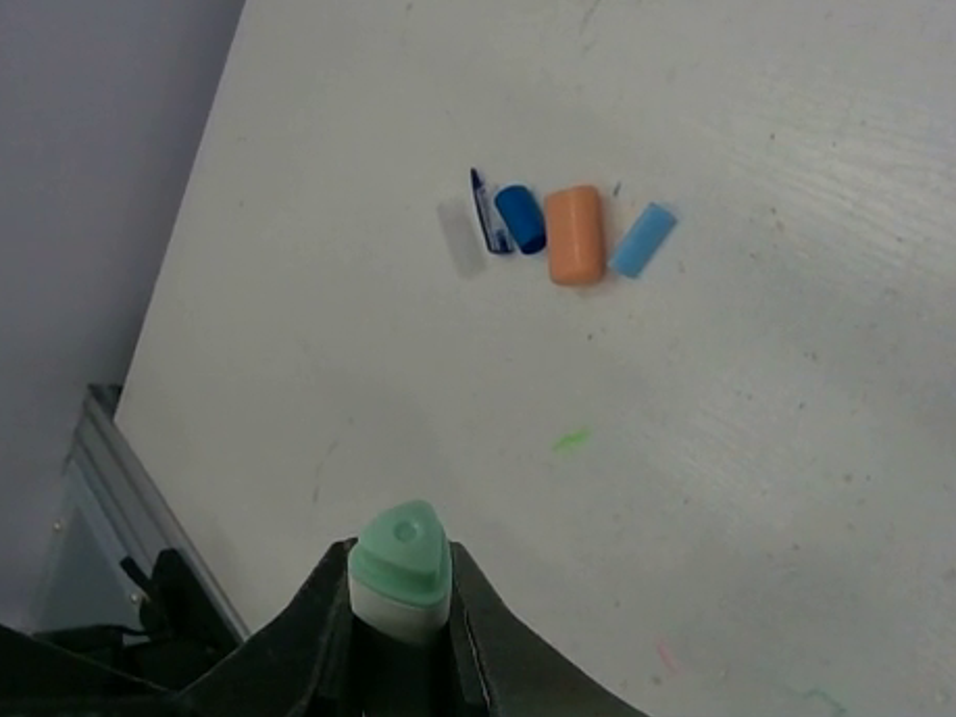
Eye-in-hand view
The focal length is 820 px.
The physical width of the orange highlighter at (575, 244) comes out to 2.4 centimetres.
In real life, the orange highlighter at (575, 244) is about 4.1 centimetres long.
As the crow flies, the blue pen at (492, 228) to the orange highlighter at (575, 244) is 6.2 centimetres.
Judging by eye, the blue pen at (492, 228) is 39.5 centimetres from the camera.
